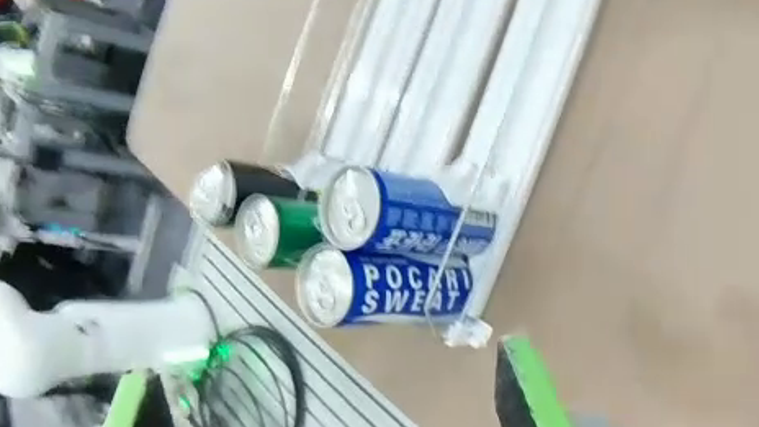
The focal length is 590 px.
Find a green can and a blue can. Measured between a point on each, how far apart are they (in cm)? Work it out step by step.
Green can: pixel (277, 228), depth ≈ 41.2 cm
Blue can: pixel (370, 208), depth ≈ 35.4 cm
Gap across the image ≈ 6.7 cm
Depth gap = 41.2 - 35.4 = 5.8 cm
Straight-line distance = √(gap across the image² + depth gap²) = √(6.7² + 5.8²) = 8.9 cm
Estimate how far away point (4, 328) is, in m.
0.679
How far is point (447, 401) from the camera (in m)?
0.467
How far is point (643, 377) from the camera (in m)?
0.361
